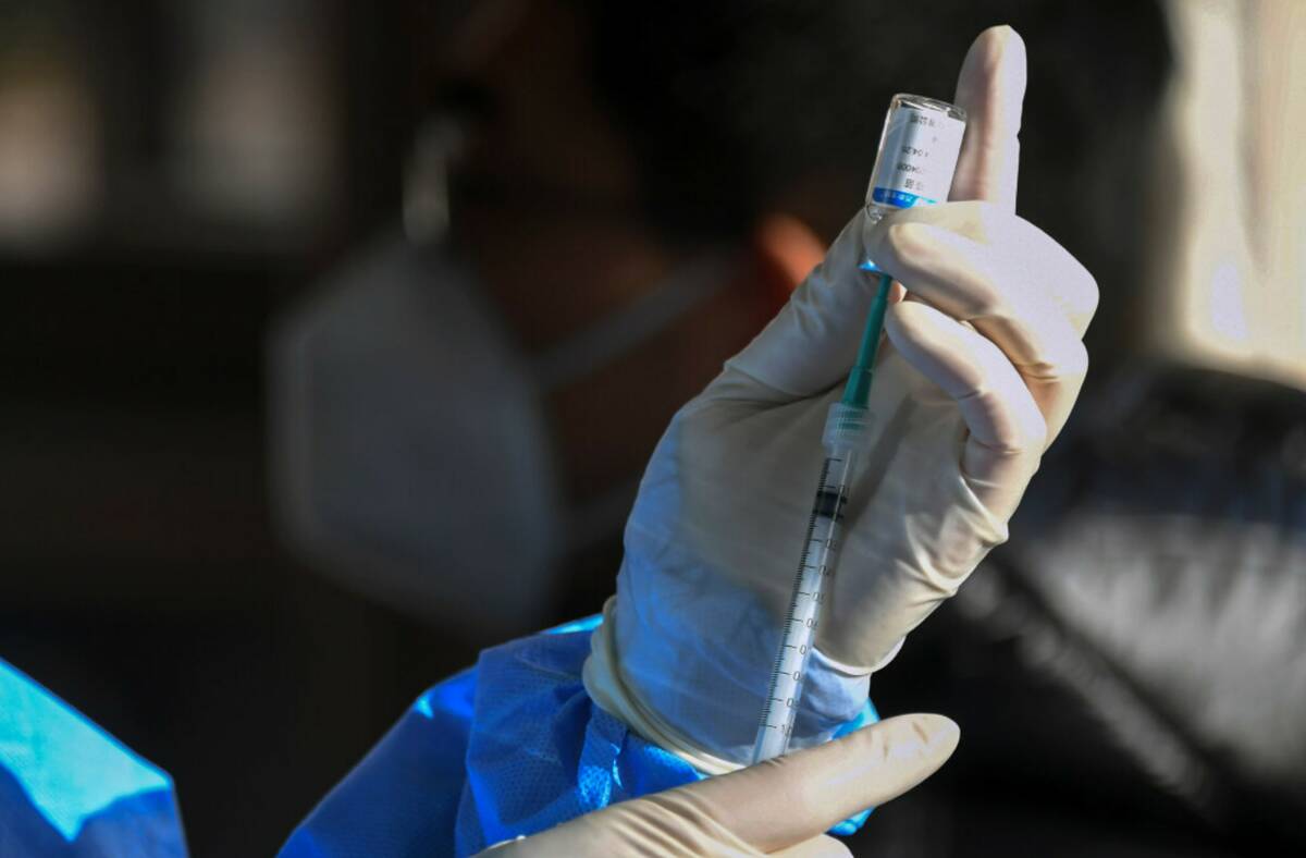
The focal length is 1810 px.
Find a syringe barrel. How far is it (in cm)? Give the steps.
Location: (812, 577)
Opposite edges: (768, 758), (851, 405)
Size in pixels = sqrt((851 - 768)**2 + (758 - 405)**2) = 363 px
True size ~ 7.2 cm
Distance = focal length * true size / size in pixels = 1810 * 7.2 / 363 = 35.9 cm
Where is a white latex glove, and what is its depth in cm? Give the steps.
Location: (915, 461)
Opposite edges: (654, 738), (1020, 44)
Size in pixels = sqrt((1020 - 654)**2 + (738 - 44)**2) = 785 px
True size ~ 15.7 cm
Distance = focal length * true size / size in pixels = 1810 * 15.7 / 785 = 36.2 cm
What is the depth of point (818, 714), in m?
0.371
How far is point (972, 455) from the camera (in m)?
0.345
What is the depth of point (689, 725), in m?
0.376
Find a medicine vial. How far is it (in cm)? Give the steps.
Location: (914, 157)
Opposite edges: (862, 267), (939, 100)
Size in pixels = sqrt((939 - 862)**2 + (267 - 100)**2) = 184 px
True size ~ 3.5 cm
Distance = focal length * true size / size in pixels = 1810 * 3.5 / 184 = 34.4 cm
